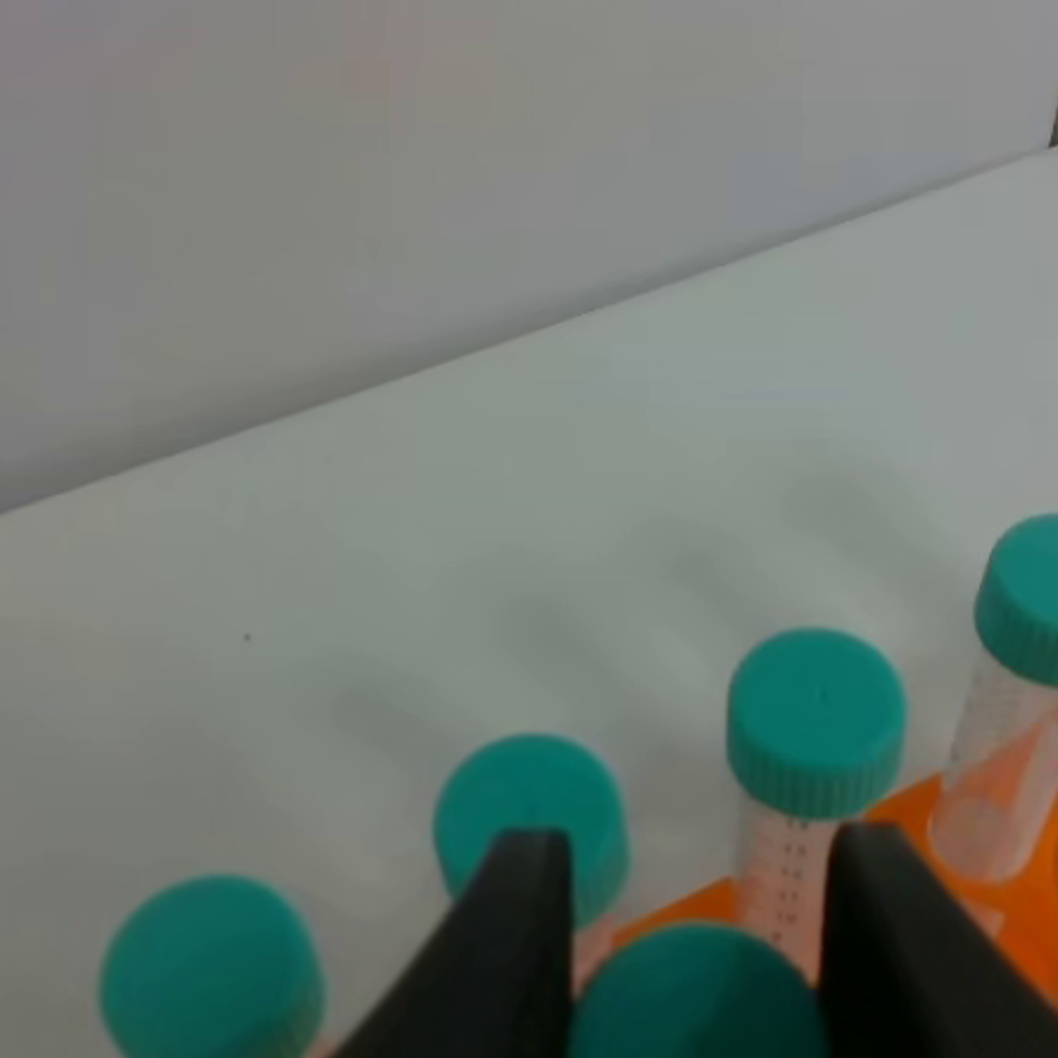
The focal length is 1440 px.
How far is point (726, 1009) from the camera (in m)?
0.105
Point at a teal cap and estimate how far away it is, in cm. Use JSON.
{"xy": [700, 1044], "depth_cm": 10.3}
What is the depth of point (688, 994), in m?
0.106
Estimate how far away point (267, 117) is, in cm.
36.3
